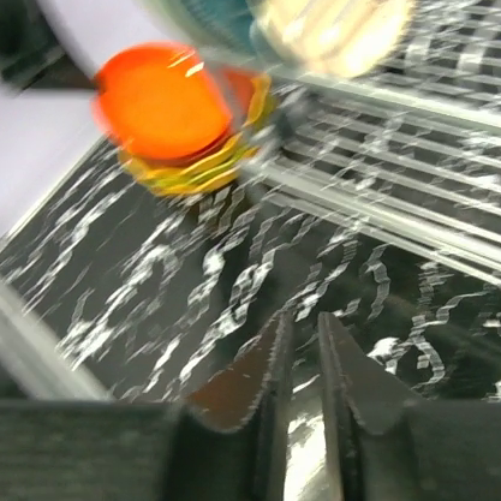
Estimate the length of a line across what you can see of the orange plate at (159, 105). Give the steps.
True size ≈ 13.4 cm
Opposite edges: (130, 48), (184, 156)
Size in the image = √((184 − 130)² + (156 − 48)²) = 121 px
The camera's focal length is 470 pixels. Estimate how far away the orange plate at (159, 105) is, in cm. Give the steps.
Distance = focal length × true size / size in the image = 470 × 13.4 / 121 = 52.0 cm
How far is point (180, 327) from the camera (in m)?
0.492
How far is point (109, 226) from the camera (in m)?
0.600
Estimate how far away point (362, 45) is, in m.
0.341
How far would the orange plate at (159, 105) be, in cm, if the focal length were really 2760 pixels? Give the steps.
Distance = focal length × true size / size in the image = 2760 × 13.4 / 121 = 305.7 cm
